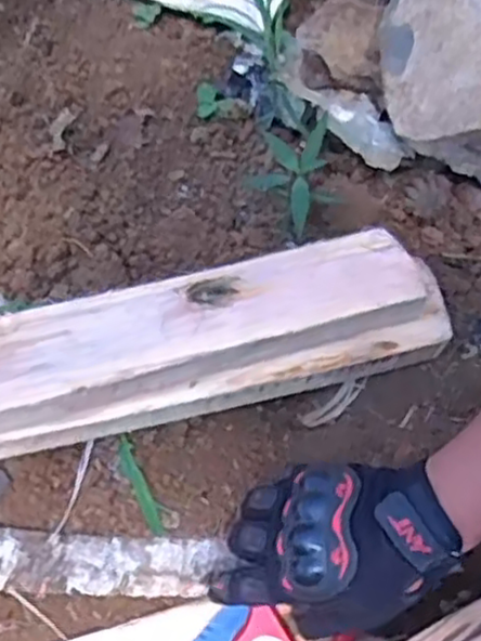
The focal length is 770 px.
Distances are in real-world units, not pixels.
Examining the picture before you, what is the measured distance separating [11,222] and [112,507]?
0.842 ft

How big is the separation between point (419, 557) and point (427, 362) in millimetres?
243

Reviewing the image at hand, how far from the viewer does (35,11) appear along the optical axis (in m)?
0.862

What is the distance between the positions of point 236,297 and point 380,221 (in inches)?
7.25

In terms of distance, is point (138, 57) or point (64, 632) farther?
point (138, 57)

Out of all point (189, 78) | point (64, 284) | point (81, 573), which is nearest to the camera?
point (81, 573)

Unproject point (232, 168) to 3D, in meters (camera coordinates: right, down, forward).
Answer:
(-0.003, -0.139, 0.739)

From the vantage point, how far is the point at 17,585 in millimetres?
558

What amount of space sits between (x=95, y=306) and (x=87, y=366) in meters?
0.058

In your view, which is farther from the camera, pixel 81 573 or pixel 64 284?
pixel 64 284

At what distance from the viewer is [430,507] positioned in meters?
0.449

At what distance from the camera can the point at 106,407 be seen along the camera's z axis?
564 mm

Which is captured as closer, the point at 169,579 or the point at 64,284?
the point at 169,579

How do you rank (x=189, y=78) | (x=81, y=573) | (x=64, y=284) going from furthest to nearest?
(x=189, y=78) > (x=64, y=284) > (x=81, y=573)

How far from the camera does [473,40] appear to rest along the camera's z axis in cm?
63.9

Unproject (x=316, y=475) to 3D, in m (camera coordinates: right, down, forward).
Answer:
(0.052, 0.105, 0.503)

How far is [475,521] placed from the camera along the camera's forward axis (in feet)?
1.504

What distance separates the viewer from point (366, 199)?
695 millimetres

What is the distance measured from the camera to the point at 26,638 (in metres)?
0.581

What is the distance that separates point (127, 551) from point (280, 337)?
197 millimetres

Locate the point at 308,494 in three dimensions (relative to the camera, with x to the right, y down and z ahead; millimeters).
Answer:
(46, 116, 496)

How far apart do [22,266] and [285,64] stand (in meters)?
0.300

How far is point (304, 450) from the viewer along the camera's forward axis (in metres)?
0.637
